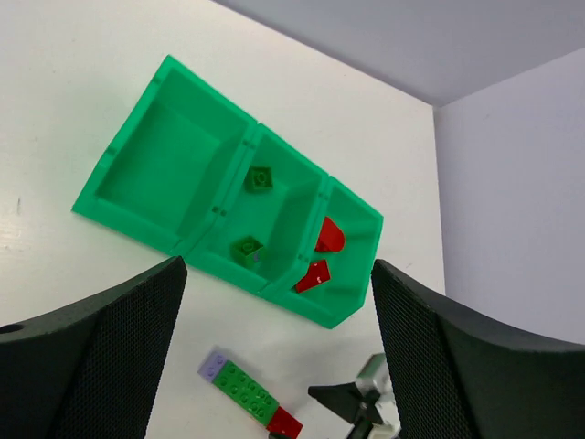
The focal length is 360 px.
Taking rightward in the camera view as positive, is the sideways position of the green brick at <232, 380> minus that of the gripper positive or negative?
negative
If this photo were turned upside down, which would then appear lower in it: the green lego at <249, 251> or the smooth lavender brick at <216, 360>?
the green lego
